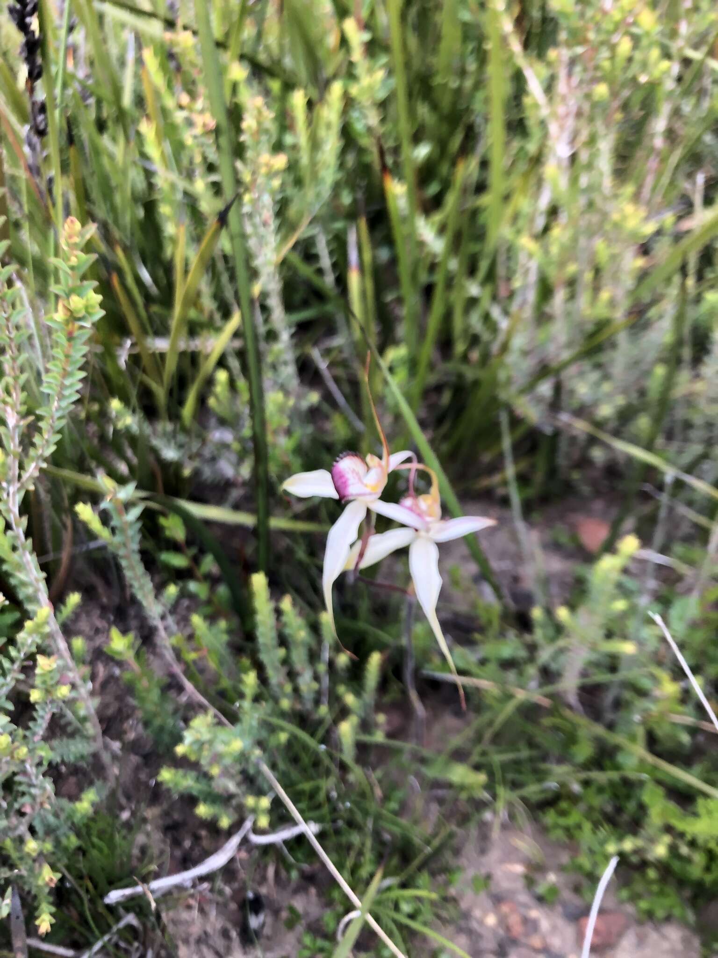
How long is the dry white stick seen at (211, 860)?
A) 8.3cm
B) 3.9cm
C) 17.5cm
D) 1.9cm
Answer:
A) 8.3cm
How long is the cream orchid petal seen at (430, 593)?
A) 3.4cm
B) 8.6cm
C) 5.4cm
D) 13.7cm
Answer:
C) 5.4cm
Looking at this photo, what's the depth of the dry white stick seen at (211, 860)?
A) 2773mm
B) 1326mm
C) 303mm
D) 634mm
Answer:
C) 303mm
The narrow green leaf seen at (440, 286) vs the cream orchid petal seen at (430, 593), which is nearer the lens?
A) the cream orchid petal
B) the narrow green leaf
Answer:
A) the cream orchid petal
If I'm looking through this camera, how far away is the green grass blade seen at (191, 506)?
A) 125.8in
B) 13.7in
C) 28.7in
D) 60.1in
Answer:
B) 13.7in
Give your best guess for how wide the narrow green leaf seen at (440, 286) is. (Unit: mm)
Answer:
4mm.
